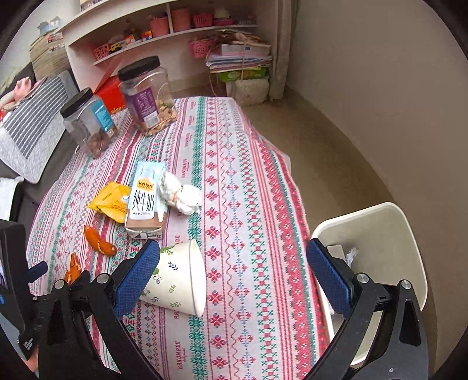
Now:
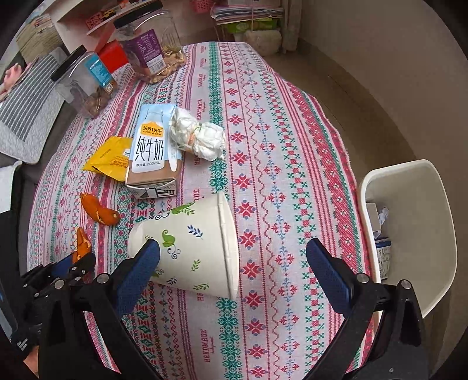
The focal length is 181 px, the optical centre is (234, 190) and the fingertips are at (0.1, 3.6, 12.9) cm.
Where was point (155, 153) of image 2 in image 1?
[147, 205]
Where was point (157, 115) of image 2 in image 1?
[150, 172]
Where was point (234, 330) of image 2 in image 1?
[201, 343]
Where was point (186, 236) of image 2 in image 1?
[166, 268]
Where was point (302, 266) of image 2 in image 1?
[256, 297]
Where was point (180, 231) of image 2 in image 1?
[163, 265]
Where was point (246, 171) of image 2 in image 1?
[215, 224]
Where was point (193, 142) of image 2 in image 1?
[176, 200]
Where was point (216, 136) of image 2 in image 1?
[194, 196]
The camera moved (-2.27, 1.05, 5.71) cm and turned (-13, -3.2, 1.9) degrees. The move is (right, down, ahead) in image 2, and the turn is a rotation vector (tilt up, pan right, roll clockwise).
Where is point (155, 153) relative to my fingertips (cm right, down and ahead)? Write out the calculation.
Same point in image 1: (147, 205)
Lens distortion: too large to triangulate
Depth: about 17.0 cm
Right of the camera: about -8.1 cm
Down from the camera: about -3.8 cm
From the fingertips = (right, down, depth) - fingertips = (-8.1, -3.8, 17.0) - (0.1, 3.6, 12.9) = (-8.2, -7.4, 4.1) cm
Is that point where the fingertips would close? no
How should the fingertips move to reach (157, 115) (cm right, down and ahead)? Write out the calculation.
Same point in image 1: (150, 172)
Lens distortion: too large to triangulate
Depth: about 18.9 cm
Right of the camera: about -9.2 cm
Down from the camera: about -9.0 cm
From the fingertips = (right, down, depth) - fingertips = (-9.2, -9.0, 18.9) - (0.1, 3.6, 12.9) = (-9.3, -12.6, 6.0) cm
Is that point where the fingertips would close? no
